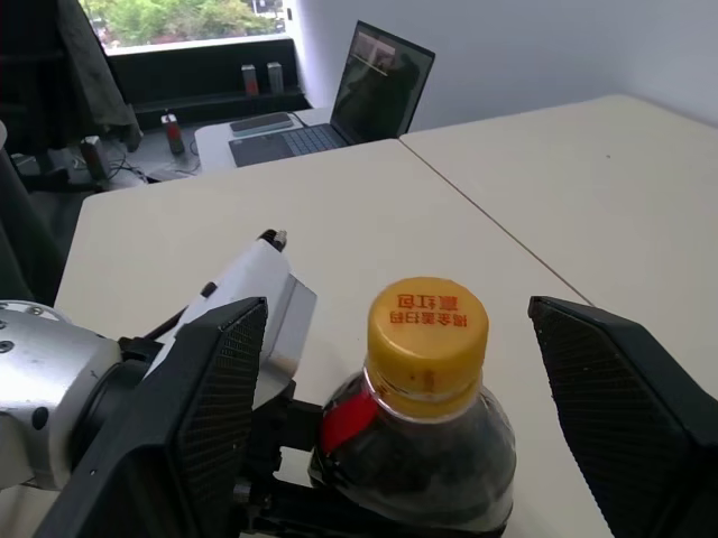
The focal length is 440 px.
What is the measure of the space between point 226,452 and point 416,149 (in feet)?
1.73

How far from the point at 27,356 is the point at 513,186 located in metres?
0.44

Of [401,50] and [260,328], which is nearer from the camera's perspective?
[260,328]

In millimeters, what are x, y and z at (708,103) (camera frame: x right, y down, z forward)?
(451, -214, 555)

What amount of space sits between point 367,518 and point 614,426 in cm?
9.3

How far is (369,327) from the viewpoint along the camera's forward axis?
0.341 feet

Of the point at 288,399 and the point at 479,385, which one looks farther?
the point at 288,399

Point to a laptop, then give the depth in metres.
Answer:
(381, 79), 0.873 metres

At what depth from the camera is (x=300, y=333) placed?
0.439 ft

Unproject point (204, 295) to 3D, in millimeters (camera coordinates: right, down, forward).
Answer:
(-50, 8, 149)

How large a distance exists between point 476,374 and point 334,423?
0.05 m

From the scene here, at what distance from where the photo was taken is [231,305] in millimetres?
93

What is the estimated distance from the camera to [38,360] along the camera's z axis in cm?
15.3

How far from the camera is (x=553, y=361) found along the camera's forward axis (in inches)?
3.68

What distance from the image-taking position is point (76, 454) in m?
0.15

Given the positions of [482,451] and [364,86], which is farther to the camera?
[364,86]

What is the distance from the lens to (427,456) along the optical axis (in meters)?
0.12

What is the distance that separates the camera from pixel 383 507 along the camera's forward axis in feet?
0.41
